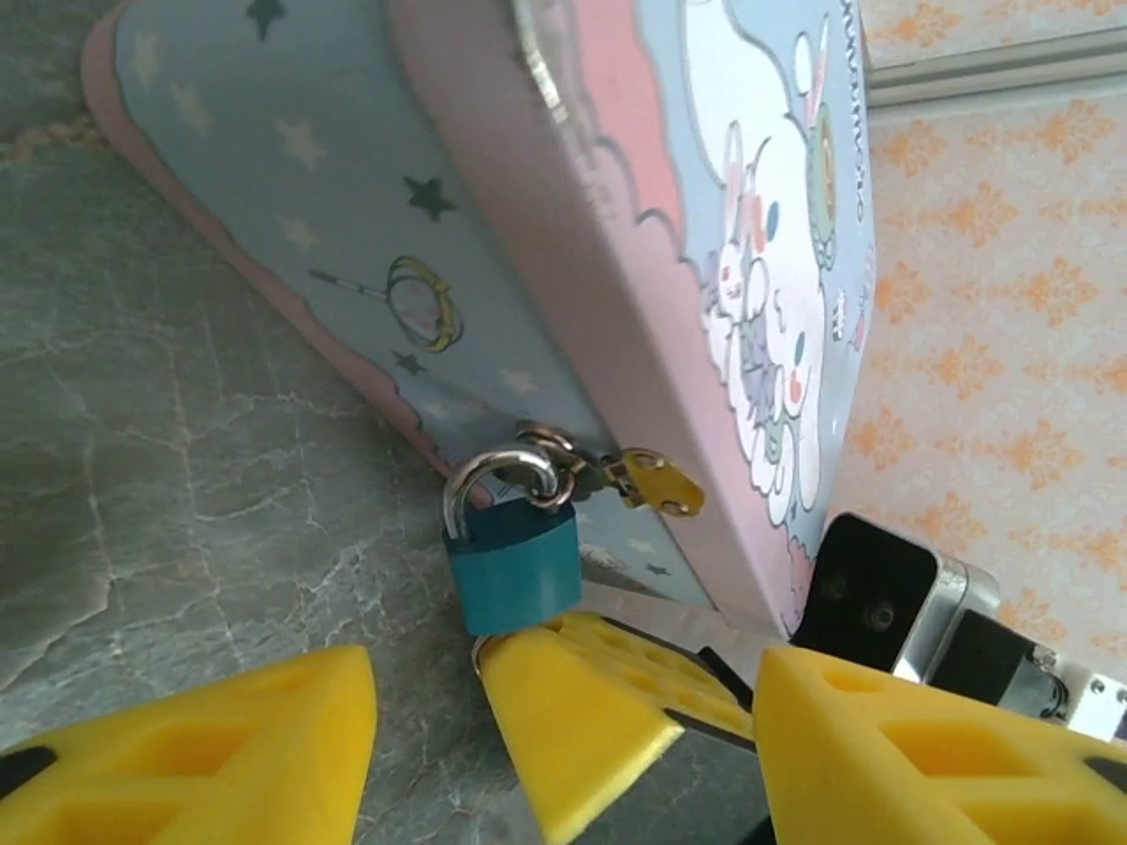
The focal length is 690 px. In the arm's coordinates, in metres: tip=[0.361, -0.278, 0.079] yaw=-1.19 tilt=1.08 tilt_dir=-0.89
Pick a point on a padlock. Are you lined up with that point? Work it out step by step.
Padlock: at (511, 565)
Spot straight below the gripper: (257, 587)
Offset right in the picture ≈ 0.023 m
Offset up in the picture ≈ 0.004 m
Picture right, in the arm's axes = (cos(yaw), sin(yaw)) = (cos(-1.19), sin(-1.19)) = (0.372, -0.928)
Picture up, in the arm's axes = (-sin(yaw), cos(yaw)) = (0.928, 0.372)
Move = offset right × picture right + offset up × picture up = 0.023 × (0.372, -0.928) + 0.004 × (0.928, 0.372) = (0.012, -0.020) m
Target = tip + move = (0.361, -0.278) + (0.012, -0.020) = (0.373, -0.298) m
Distance to move = √(0.012² + (-0.020)²) = 0.023 m
Lined up (within 0.02 m)? 0.023 ≥ 0.02, so no
